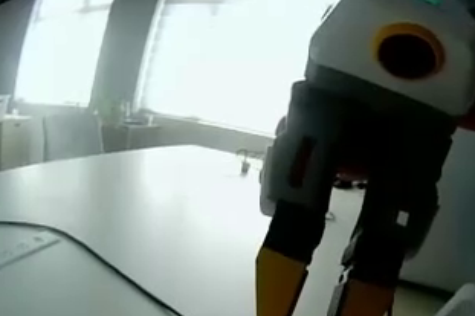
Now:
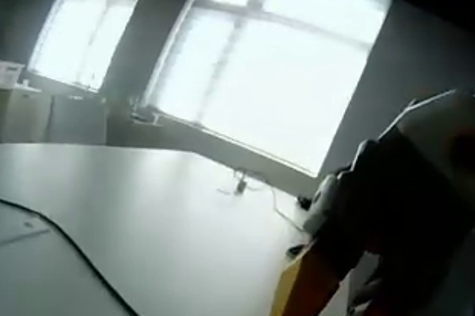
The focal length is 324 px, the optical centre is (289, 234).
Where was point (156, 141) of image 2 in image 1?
[154, 140]
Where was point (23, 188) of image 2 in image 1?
[28, 207]
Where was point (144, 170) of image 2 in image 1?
[146, 168]
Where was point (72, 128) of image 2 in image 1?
[69, 145]
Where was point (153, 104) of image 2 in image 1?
[145, 106]
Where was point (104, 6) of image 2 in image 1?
[77, 22]
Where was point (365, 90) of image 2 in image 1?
hidden
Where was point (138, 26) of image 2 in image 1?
[115, 34]
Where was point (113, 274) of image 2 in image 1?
[128, 268]
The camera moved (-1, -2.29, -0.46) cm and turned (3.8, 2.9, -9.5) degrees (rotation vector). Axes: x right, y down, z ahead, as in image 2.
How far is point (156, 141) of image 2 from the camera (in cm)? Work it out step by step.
Match in image 1: (154, 140)
Lens distortion: too large to triangulate
Depth ≈ 265.8 cm
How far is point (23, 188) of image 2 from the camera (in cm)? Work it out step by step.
Match in image 1: (28, 207)
Lens distortion: too large to triangulate
Depth ≈ 56.4 cm
